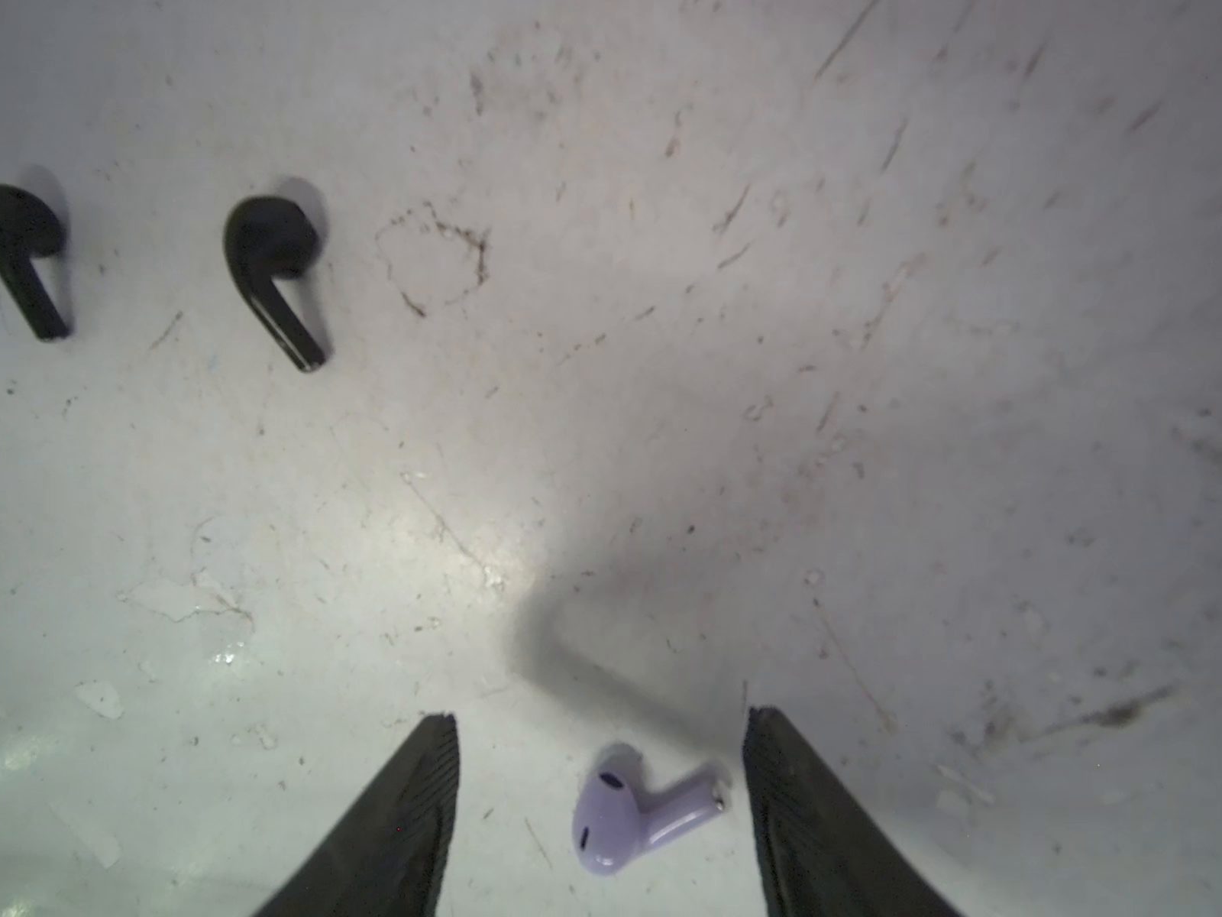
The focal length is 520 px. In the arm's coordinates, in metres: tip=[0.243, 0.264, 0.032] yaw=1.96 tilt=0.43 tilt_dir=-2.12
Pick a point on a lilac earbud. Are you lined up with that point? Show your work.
Lilac earbud: at (634, 811)
Spot straight below the gripper: (610, 686)
Gap right in the image: about 0.005 m
Gap up in the image: about -0.025 m
Image right, in the arm's axes = (cos(yaw), sin(yaw)) = (cos(1.96), sin(1.96)) = (-0.379, 0.925)
Image up, in the arm's axes = (-sin(yaw), cos(yaw)) = (-0.925, -0.379)
Move = gap right * image right + gap up * image up = 0.005 * (-0.379, 0.925) + (-0.025) * (-0.925, -0.379) = (0.021, 0.014) m
Goal = tip + move = (0.243, 0.264) + (0.021, 0.014) = (0.264, 0.278) m
Distance to move = sqrt(0.021^2 + 0.014^2) = 0.025 m
Lined up (within 0.02 m)? 0.025 >= 0.02, so no
